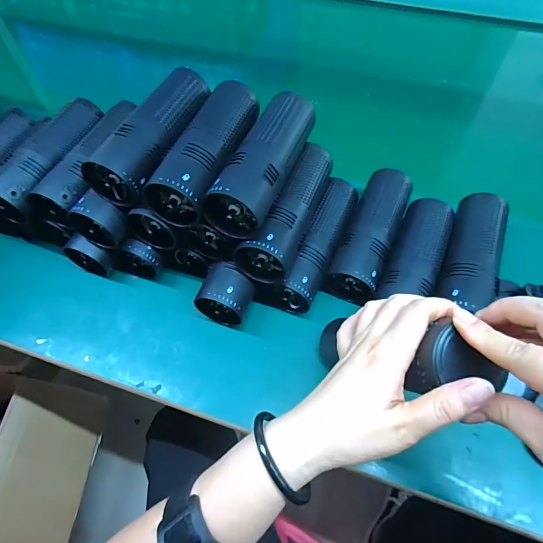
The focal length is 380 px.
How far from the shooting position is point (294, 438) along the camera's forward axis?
239 millimetres

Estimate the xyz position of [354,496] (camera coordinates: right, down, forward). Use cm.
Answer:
(20.7, 55.8, 93.9)

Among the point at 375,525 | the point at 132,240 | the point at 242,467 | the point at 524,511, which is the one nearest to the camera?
the point at 242,467

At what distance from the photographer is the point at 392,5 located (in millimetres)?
1846

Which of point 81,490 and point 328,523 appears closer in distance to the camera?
point 81,490

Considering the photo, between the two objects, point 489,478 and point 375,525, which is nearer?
point 489,478

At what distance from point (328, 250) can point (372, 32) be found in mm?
1981

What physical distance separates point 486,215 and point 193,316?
0.343 metres

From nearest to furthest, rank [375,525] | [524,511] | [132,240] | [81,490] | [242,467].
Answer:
[242,467], [524,511], [132,240], [81,490], [375,525]

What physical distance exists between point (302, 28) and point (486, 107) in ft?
3.470

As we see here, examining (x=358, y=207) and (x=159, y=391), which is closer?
(x=159, y=391)

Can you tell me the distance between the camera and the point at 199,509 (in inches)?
9.43

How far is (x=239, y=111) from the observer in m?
0.394

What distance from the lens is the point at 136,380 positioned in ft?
1.269

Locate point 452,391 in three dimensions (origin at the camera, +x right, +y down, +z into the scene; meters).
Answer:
(0.104, 0.069, 0.216)

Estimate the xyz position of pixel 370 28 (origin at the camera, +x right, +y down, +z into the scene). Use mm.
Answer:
(507, -1246, 1934)

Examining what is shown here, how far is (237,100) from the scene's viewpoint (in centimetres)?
40.2

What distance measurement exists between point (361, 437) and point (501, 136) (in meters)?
2.351

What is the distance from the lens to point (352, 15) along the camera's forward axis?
190.1 cm

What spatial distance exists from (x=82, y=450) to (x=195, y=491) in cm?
65.9

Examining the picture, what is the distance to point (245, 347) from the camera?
1.325 feet

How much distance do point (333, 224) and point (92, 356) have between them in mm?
300

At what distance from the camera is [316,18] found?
1.928m
